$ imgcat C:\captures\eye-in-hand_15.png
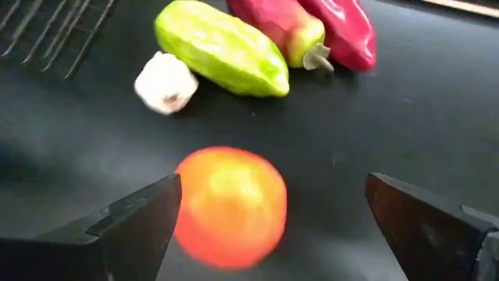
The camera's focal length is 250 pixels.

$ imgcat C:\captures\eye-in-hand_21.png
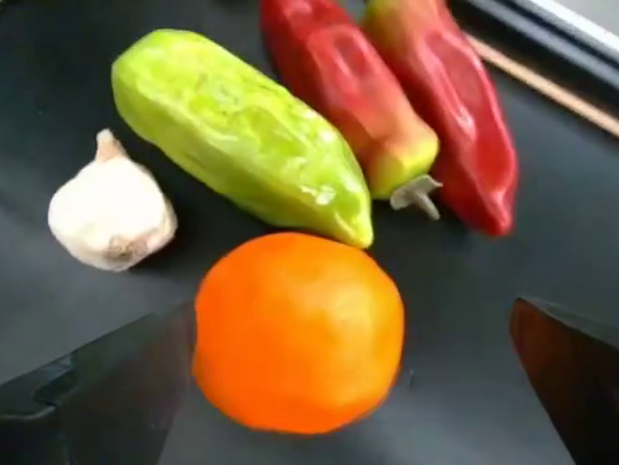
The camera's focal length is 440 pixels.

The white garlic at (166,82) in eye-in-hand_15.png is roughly 4.2 centimetres across.
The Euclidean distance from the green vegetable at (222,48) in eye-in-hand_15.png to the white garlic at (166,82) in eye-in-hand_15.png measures 4.9 centimetres.
